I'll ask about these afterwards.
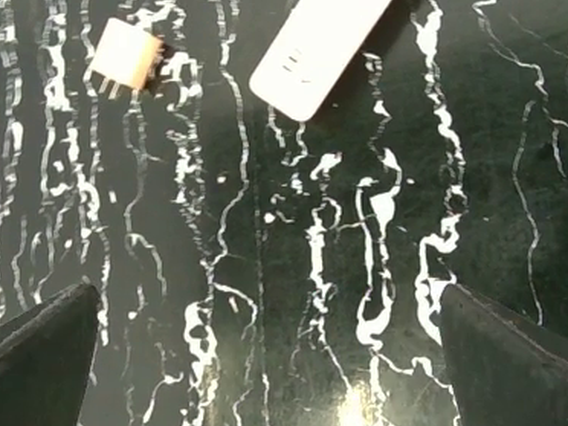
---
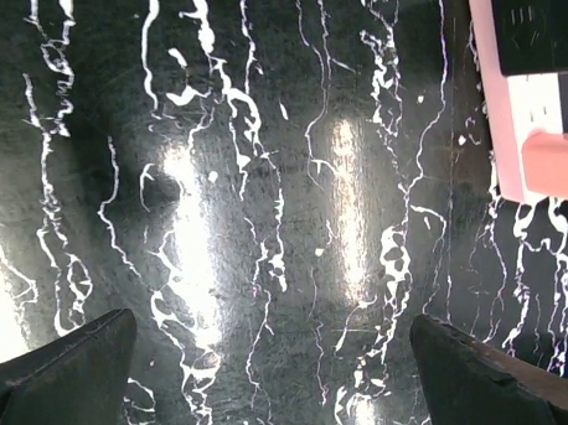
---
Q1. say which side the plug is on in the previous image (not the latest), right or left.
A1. left

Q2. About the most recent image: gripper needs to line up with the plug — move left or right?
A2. right

